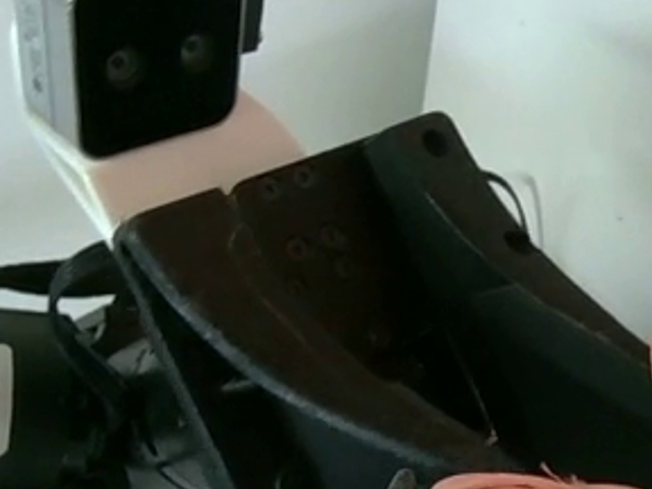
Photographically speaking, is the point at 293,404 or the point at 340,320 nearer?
the point at 293,404

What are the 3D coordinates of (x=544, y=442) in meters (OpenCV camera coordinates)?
(0.047, 0.043, 0.186)

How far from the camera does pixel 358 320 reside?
0.650 feet

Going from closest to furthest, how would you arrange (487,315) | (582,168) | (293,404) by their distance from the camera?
(293,404)
(487,315)
(582,168)

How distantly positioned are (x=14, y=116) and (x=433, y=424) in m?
0.641

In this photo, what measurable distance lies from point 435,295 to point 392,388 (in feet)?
0.158

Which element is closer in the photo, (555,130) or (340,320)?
(340,320)

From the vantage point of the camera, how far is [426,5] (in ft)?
2.383

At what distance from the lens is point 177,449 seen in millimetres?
243

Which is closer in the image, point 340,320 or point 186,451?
point 340,320

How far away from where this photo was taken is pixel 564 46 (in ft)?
1.394

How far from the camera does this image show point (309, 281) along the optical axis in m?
0.194

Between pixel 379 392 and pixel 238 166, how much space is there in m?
0.076

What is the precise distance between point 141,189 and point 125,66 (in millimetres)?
26

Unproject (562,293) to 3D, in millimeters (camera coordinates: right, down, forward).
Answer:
(52, 11, 191)

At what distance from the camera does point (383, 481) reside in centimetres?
16.1

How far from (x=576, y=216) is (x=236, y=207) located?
0.246 m

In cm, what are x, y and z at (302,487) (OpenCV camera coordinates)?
(-0.5, 4.9, 17.8)

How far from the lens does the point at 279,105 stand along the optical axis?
0.745 meters

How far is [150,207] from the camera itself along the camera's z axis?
0.200 metres

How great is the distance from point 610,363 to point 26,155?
25.33 inches

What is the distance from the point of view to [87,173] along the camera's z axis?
0.666 ft

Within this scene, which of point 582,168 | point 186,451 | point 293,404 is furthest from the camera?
point 582,168
